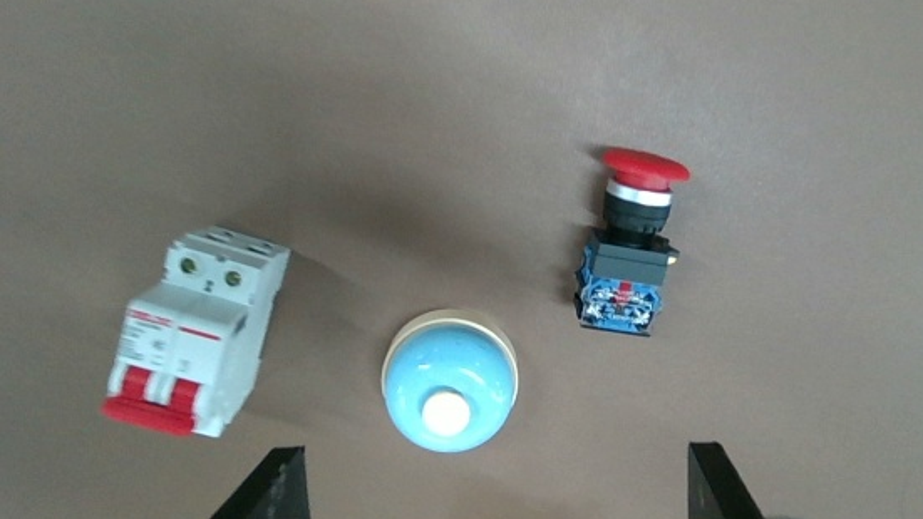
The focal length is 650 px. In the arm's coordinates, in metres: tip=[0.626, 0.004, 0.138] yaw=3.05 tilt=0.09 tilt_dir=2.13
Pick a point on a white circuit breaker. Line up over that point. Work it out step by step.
White circuit breaker: at (188, 359)
Where the gripper would land: (496, 288)
Gap right in the picture ≈ -0.113 m
Gap up in the picture ≈ -0.003 m
Picture right, in the arm's axes = (cos(yaw), sin(yaw)) = (cos(3.05), sin(3.05)) = (-0.996, 0.091)
Picture up, in the arm's axes = (-sin(yaw), cos(yaw)) = (-0.091, -0.996)
Move = gap right * picture right + gap up * picture up = -0.113 * (-0.996, 0.091) + (-0.003) * (-0.091, -0.996) = (0.113, -0.007) m
Target = tip + move = (0.626, 0.004) + (0.113, -0.007) = (0.739, -0.003) m
Distance to move = sqrt(0.113^2 + (-0.007)^2) = 0.113 m
Lined up to begin with (within 0.02 m)? 0.113 >= 0.02, so no
